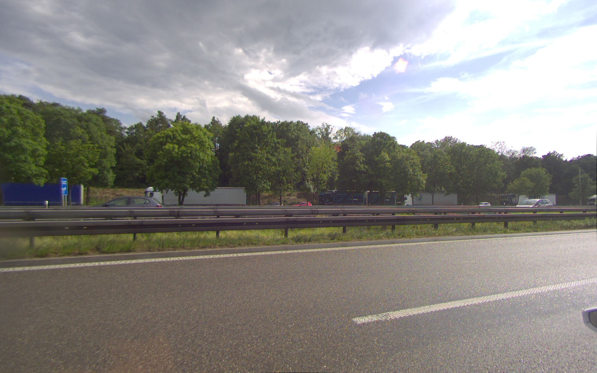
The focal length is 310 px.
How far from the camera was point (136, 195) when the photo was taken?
60344 mm

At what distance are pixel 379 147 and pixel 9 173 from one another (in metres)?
44.9

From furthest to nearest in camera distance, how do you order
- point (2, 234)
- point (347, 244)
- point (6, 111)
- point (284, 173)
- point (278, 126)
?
point (278, 126), point (284, 173), point (6, 111), point (347, 244), point (2, 234)

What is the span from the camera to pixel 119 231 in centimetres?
712

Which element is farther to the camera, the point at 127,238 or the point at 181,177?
the point at 181,177

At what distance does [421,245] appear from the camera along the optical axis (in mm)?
8218

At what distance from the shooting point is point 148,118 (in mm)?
79074

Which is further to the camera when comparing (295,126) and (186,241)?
(295,126)

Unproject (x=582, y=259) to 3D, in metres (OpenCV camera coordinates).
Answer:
(6.56, 1.57, 7.13)

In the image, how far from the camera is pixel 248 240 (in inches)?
323

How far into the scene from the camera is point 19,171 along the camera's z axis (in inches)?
1151

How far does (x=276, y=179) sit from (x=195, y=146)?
15.1 metres

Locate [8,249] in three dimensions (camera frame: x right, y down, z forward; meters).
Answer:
(-5.85, 1.18, 6.14)

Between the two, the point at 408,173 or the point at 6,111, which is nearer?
the point at 6,111

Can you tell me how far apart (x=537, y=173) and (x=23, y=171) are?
271 feet

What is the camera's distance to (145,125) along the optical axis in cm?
7735

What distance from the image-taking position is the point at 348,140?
7605 cm

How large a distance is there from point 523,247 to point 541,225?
6.28 m

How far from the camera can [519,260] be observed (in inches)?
260

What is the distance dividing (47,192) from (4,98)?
19.6 m

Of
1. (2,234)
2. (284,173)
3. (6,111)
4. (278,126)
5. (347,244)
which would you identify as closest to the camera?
(2,234)

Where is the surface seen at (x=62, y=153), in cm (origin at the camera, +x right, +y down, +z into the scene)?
(-2625, -372, 3379)

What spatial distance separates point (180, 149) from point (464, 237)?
94.7 feet
